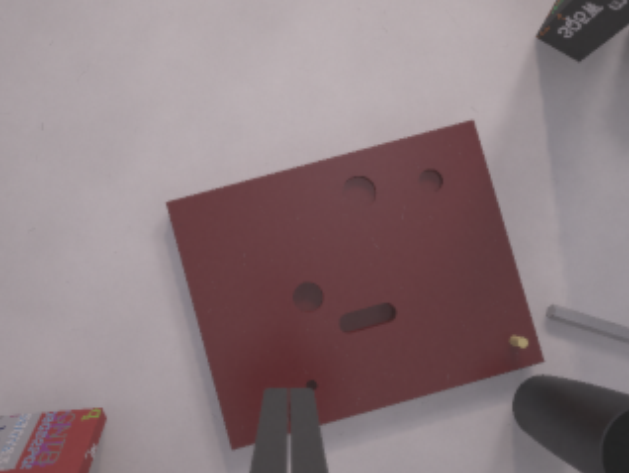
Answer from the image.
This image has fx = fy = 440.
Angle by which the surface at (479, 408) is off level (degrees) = 0
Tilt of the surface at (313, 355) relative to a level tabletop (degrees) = 0
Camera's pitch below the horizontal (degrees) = 82
